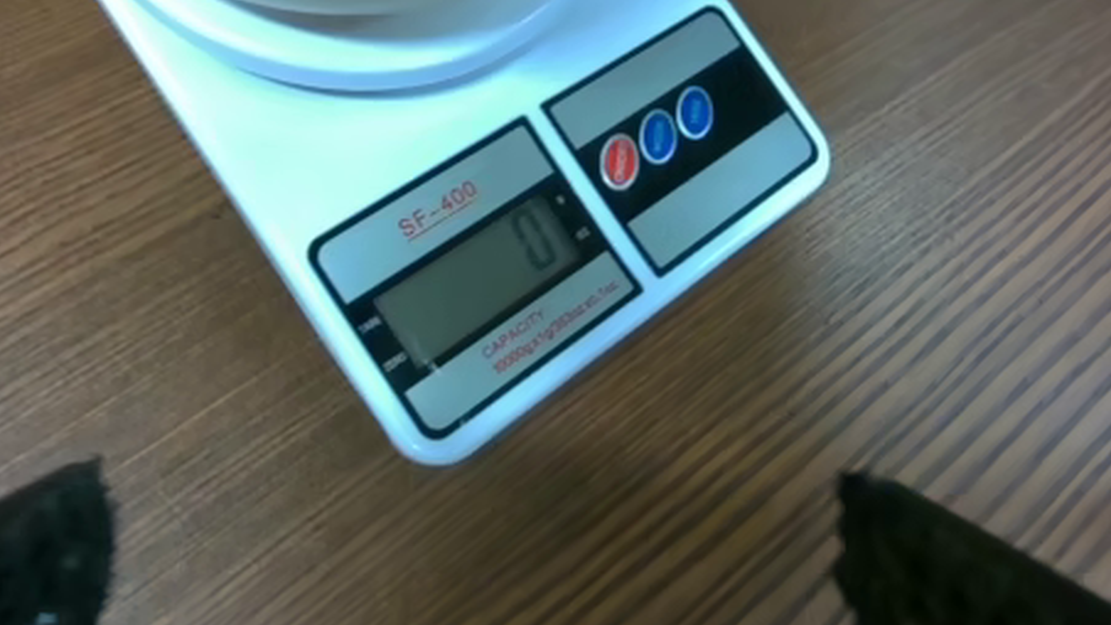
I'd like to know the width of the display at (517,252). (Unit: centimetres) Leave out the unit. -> 1.9
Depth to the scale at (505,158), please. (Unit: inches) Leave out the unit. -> 8.2
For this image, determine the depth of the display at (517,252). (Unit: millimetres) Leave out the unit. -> 203
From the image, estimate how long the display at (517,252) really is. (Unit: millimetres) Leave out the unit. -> 51
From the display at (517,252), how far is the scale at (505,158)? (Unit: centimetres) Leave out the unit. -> 2.5
